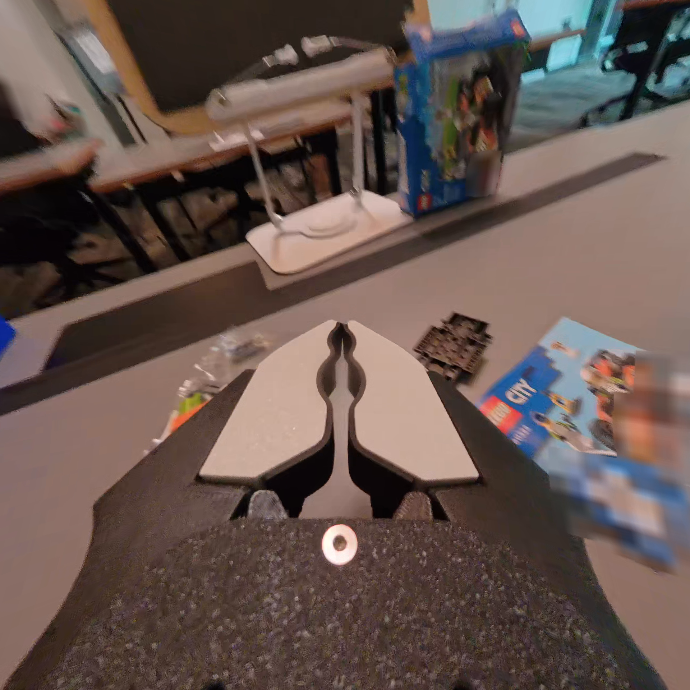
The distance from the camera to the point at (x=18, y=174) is 1086 mm.
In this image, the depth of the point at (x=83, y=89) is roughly 3207 mm.
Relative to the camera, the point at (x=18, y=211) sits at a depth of 1134 mm.
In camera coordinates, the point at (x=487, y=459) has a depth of 68 mm.
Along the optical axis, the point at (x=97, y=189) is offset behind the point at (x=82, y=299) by 735 mm.
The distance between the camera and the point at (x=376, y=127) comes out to 1274 mm.
